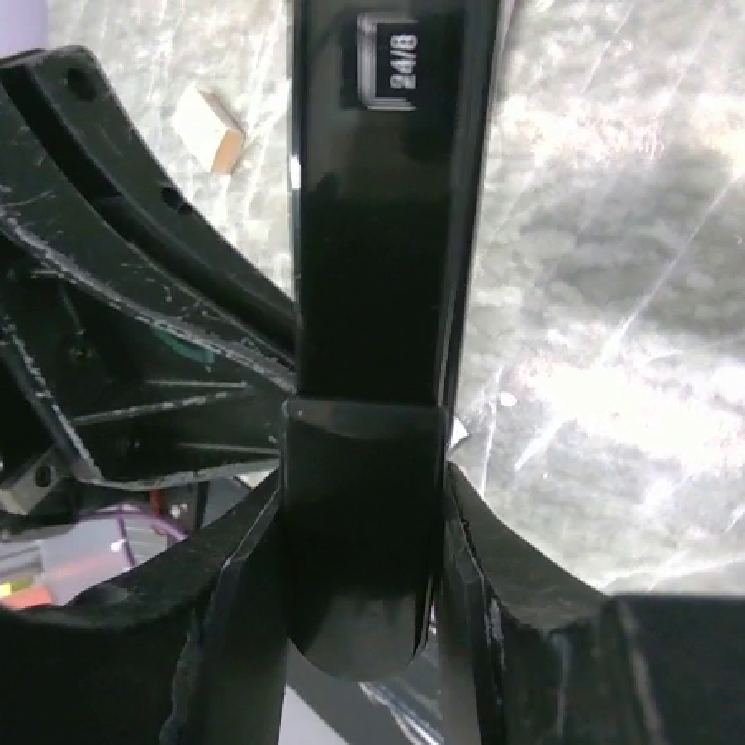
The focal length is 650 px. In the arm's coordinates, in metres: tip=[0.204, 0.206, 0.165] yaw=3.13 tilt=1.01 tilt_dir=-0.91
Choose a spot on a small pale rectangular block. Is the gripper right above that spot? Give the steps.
Small pale rectangular block: at (204, 124)
Spot straight below the gripper: (654, 398)
Gap right in the picture ≈ -0.297 m
Gap up in the picture ≈ 0.152 m
Picture right, in the arm's axes = (cos(yaw), sin(yaw)) = (cos(3.13), sin(3.13)) = (-1.000, 0.012)
Picture up, in the arm's axes = (-sin(yaw), cos(yaw)) = (-0.012, -1.000)
Move = gap right × picture right + gap up × picture up = -0.297 × (-1.000, 0.012) + 0.152 × (-0.012, -1.000) = (0.295, -0.156) m
New position = tip + move = (0.204, 0.206) + (0.295, -0.156) = (0.499, 0.050) m
Distance to move = √(0.295² + (-0.156)²) = 0.334 m
Lined up (within 0.02 m)? 0.334 ≥ 0.02, so no
